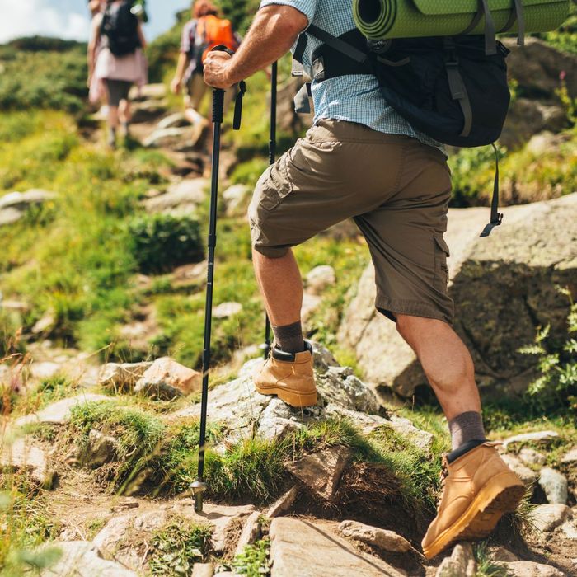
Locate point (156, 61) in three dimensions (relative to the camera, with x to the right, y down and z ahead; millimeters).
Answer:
(-3766, -6465, 19828)

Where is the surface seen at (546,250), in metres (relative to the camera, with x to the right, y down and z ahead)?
(2.14, -0.31, 5.78)

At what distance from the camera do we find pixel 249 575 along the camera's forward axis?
293cm

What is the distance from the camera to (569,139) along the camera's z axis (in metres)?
9.09

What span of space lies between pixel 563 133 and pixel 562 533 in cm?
662

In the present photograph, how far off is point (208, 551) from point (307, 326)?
4.04m

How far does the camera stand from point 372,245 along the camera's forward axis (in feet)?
11.1

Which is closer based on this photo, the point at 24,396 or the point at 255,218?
the point at 255,218

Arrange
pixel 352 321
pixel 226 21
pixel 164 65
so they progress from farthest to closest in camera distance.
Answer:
pixel 164 65 > pixel 226 21 > pixel 352 321

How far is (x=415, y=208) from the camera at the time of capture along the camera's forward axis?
3.29m

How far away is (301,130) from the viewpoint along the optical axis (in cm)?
1084

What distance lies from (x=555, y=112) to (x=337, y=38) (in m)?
7.33

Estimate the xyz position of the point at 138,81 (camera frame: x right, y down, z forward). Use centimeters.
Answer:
(-261, -362, 1216)

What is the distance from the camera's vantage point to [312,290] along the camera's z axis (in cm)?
782

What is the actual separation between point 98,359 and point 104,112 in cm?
1036

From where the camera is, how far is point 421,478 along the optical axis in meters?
3.83

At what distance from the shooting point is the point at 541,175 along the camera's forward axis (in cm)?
783

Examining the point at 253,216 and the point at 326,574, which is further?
the point at 253,216

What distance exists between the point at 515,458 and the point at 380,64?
10.4 feet

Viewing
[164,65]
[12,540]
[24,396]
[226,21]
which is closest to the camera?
[12,540]

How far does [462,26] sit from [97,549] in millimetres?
2693

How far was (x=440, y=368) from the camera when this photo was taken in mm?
3068

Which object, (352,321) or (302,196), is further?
(352,321)
